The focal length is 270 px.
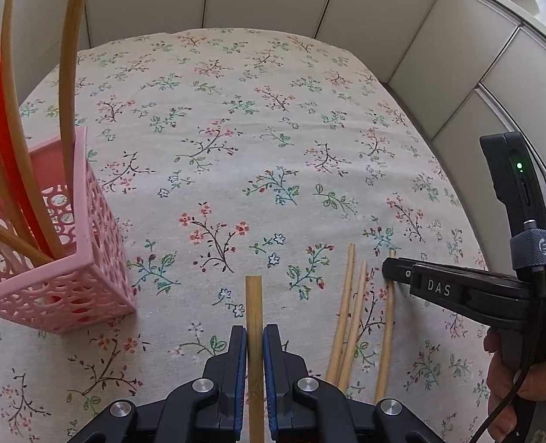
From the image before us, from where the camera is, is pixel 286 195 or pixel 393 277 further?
pixel 286 195

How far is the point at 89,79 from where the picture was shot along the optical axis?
0.926ft

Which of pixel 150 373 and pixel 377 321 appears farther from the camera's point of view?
pixel 377 321

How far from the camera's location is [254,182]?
23.7 cm

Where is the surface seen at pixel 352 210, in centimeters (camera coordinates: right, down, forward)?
(7.6, -1.2, 24.9)

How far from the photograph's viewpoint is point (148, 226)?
0.19 metres

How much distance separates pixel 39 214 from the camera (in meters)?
0.10

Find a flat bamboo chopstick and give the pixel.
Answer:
(254, 307)

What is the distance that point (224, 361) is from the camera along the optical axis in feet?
0.28

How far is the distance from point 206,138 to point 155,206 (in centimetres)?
9.6

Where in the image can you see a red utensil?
[0,103]

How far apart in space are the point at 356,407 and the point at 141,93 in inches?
14.15

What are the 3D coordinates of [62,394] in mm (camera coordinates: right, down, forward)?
(-144, 111, 111)

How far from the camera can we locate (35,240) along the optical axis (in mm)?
102

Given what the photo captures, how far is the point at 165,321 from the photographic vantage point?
16.0 centimetres

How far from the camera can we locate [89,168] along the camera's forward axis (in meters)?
0.12

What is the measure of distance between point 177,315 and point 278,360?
10.4cm

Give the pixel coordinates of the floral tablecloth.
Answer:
(237, 142)

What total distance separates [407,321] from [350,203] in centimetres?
12.2

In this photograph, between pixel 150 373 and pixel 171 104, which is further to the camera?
pixel 171 104

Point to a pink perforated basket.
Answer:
(50,272)
